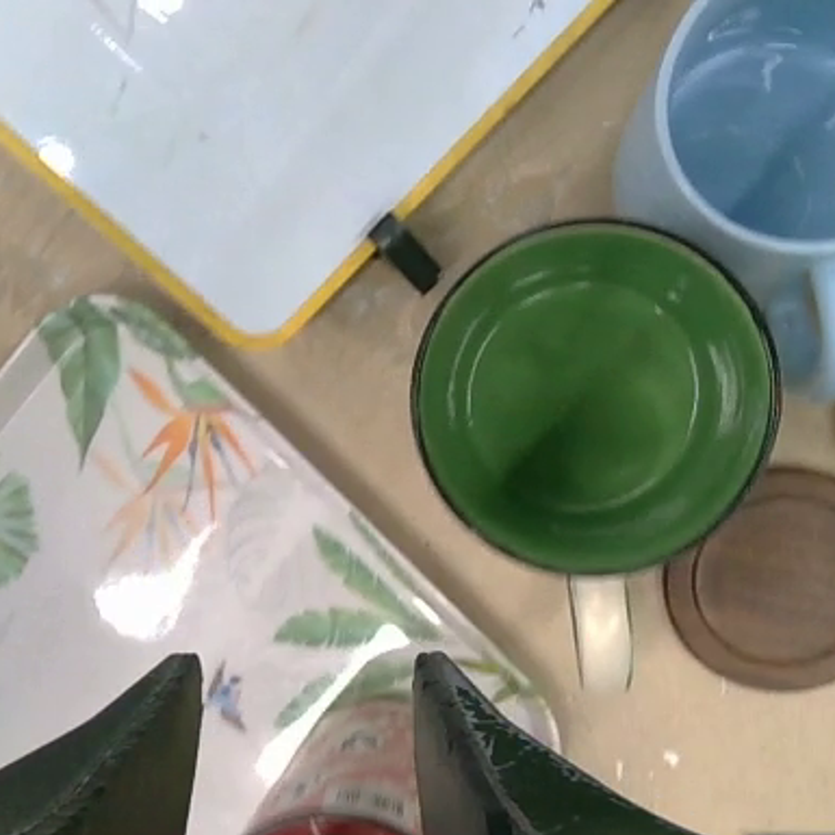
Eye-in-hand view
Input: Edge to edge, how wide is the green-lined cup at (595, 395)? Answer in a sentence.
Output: The breadth of the green-lined cup at (595, 395) is about 0.099 m.
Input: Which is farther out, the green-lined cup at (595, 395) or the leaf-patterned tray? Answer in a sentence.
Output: Of the green-lined cup at (595, 395) and the leaf-patterned tray, the one farther from the camera is the leaf-patterned tray.
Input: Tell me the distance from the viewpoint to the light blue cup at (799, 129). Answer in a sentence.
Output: The light blue cup at (799, 129) appears at a camera distance of 0.309 m.
